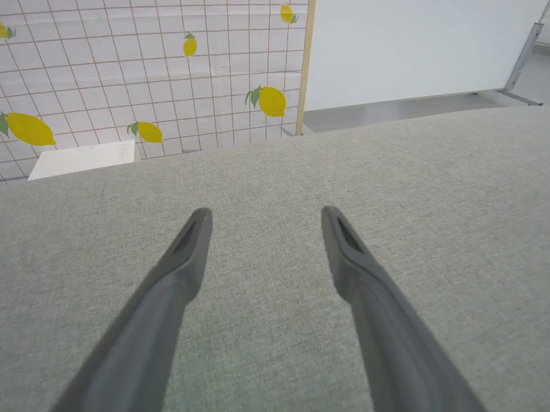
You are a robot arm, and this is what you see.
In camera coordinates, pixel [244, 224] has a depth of 0.18 m.
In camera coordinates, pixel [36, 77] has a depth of 0.52 m.
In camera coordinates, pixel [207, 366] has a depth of 0.11 m.
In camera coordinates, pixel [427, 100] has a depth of 1.25 m.
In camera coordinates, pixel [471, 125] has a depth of 0.34 m.
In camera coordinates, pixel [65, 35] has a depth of 0.50 m.
